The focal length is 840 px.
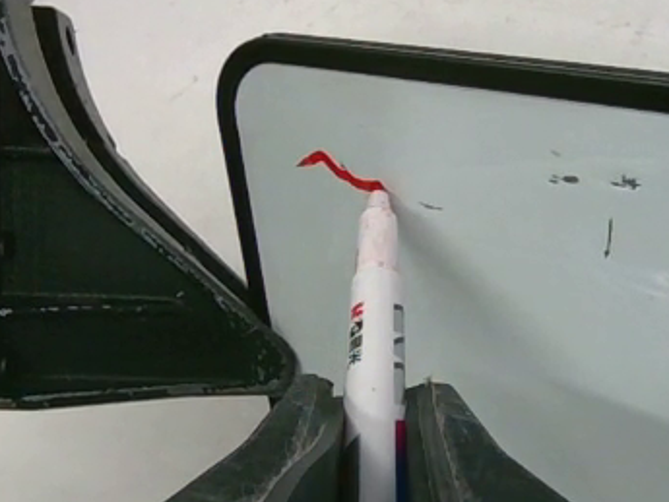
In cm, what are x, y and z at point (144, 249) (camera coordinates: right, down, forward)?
(-4.8, 0.0, 21.8)

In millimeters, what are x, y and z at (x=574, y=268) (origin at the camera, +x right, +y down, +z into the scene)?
(47, 3, 162)

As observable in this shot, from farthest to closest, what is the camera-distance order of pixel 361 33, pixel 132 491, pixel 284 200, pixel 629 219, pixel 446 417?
1. pixel 361 33
2. pixel 132 491
3. pixel 284 200
4. pixel 629 219
5. pixel 446 417

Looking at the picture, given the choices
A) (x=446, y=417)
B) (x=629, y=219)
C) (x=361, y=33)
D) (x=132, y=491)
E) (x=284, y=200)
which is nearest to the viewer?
(x=446, y=417)

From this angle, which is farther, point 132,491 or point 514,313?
point 132,491

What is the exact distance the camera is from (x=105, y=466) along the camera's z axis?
402 millimetres

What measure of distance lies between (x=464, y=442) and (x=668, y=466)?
0.079 meters

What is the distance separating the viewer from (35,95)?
0.658 feet

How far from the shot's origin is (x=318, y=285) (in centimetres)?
21.6

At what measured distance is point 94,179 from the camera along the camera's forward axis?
0.683 ft

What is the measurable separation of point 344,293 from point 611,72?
3.59 inches

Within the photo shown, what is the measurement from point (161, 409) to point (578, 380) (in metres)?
0.270

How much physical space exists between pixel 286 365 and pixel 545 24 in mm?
255

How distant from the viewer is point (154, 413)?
1.319ft

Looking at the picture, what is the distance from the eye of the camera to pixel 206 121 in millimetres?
481

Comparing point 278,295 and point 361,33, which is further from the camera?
point 361,33

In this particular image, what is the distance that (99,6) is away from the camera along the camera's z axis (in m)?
0.581

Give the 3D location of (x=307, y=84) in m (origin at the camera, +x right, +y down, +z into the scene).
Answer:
(-0.006, -0.038, 0.195)

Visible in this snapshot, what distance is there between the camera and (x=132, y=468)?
1.290 feet

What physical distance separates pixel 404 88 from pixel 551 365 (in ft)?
0.216

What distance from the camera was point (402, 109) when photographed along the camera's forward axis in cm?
17.8

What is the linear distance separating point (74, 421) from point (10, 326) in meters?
0.227

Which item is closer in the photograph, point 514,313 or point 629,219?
point 629,219
